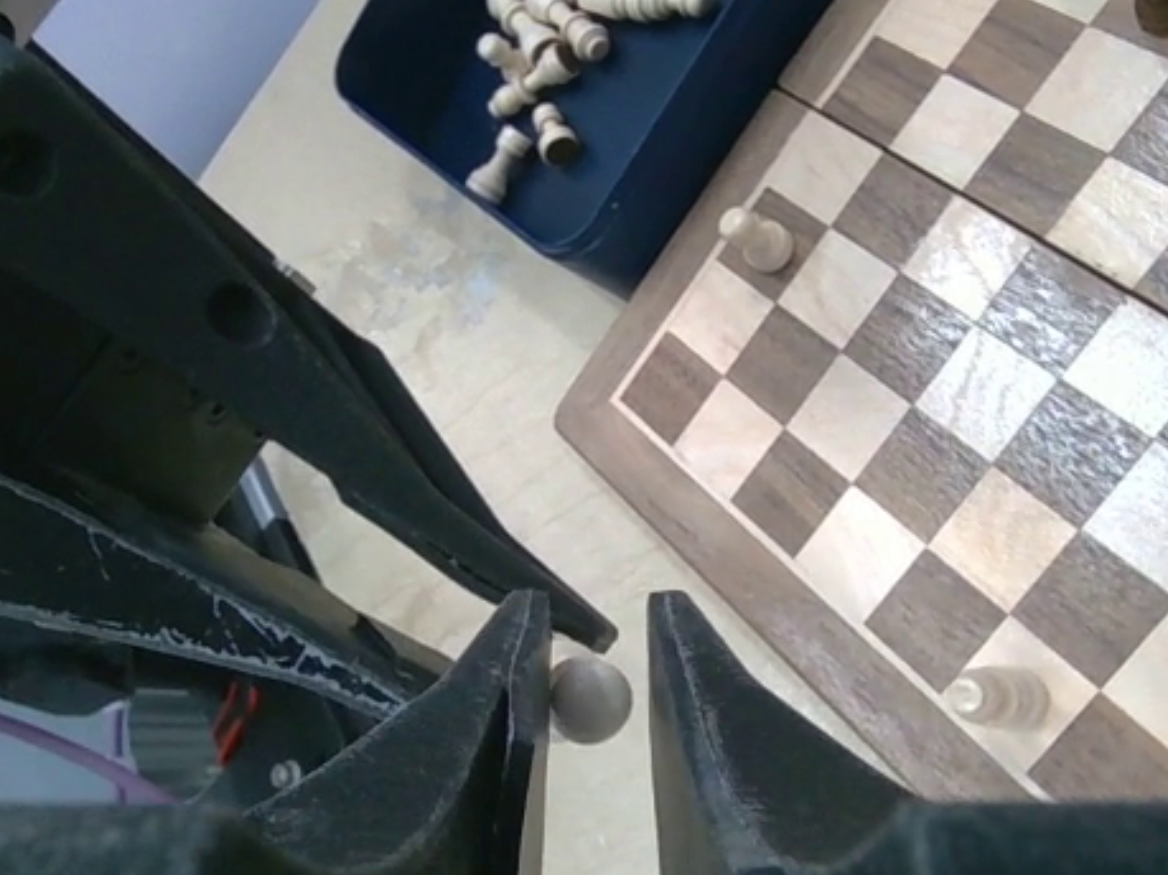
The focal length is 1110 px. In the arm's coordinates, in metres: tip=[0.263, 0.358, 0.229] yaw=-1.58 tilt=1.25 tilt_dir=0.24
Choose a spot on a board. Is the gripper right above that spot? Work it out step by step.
Board: at (958, 464)
Where the gripper would land: (1021, 702)
Offset right in the picture ~ -0.012 m
Offset up in the picture ~ 0.068 m
Picture right, in the arm's axes = (cos(yaw), sin(yaw)) = (cos(-1.58), sin(-1.58)) = (-0.009, -1.000)
Picture up, in the arm's axes = (-sin(yaw), cos(yaw)) = (1.000, -0.009)
Move = offset right * picture right + offset up * picture up = -0.012 * (-0.009, -1.000) + 0.068 * (1.000, -0.009) = (0.068, 0.011) m
Goal = tip + move = (0.263, 0.358) + (0.068, 0.011) = (0.331, 0.369) m
Length of the move = sqrt(0.068**2 + 0.011**2) = 0.069 m
Lined up (within 0.02 m)? 0.069 >= 0.02, so no
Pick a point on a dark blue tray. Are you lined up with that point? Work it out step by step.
Dark blue tray: at (629, 197)
Where the gripper would land: (1021, 702)
Offset right in the picture ~ -0.106 m
Offset up in the picture ~ 0.174 m
Picture right, in the arm's axes = (cos(yaw), sin(yaw)) = (cos(-1.58), sin(-1.58)) = (-0.009, -1.000)
Picture up, in the arm's axes = (-sin(yaw), cos(yaw)) = (1.000, -0.009)
Move = offset right * picture right + offset up * picture up = -0.106 * (-0.009, -1.000) + 0.174 * (1.000, -0.009) = (0.175, 0.104) m
Goal = tip + move = (0.263, 0.358) + (0.175, 0.104) = (0.438, 0.462) m
Length of the move = sqrt(0.175**2 + 0.104**2) = 0.204 m
Lined up (within 0.02 m)? 0.204 >= 0.02, so no
